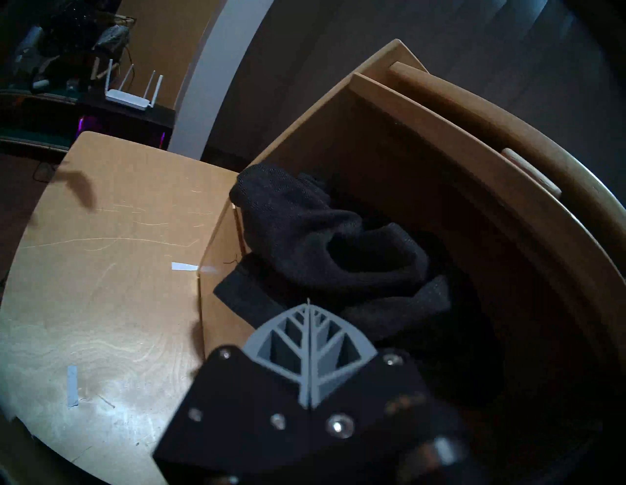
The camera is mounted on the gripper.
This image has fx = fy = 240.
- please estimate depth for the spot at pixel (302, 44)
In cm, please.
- That's 187.8 cm.
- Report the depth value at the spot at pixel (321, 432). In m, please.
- Estimated at 0.050 m.
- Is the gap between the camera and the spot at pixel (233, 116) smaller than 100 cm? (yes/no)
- no
